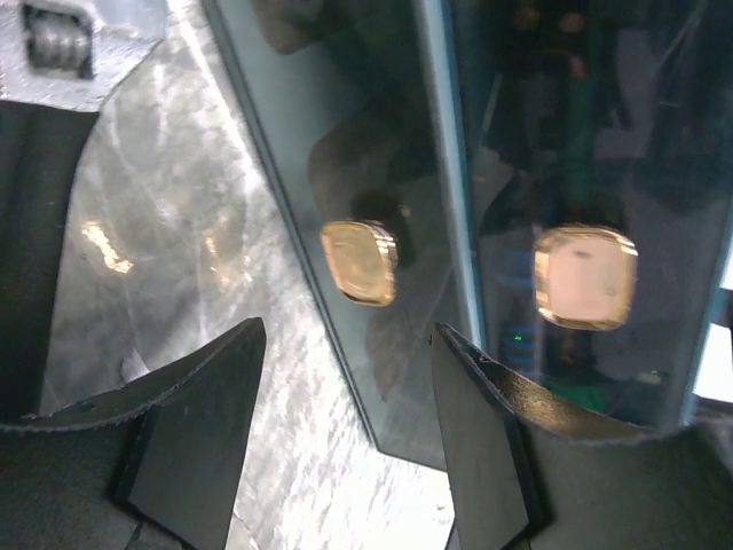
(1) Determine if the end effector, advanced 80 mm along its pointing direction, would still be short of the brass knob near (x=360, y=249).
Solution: no
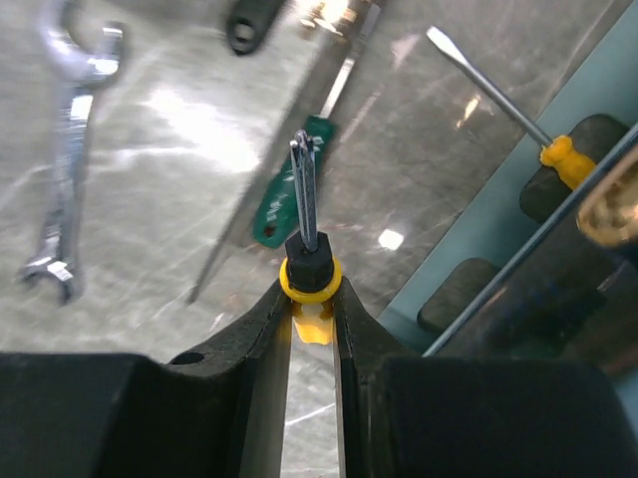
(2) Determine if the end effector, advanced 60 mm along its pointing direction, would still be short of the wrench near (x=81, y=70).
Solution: yes
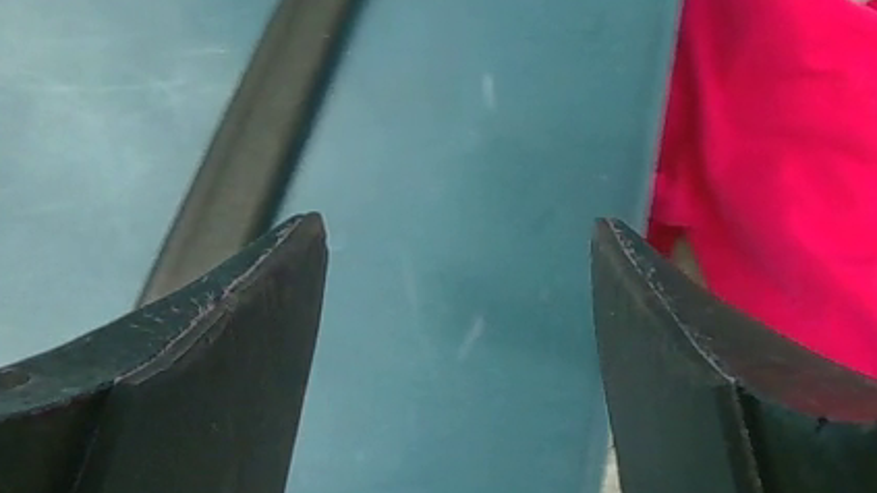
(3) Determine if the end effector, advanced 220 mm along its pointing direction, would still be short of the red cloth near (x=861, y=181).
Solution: no
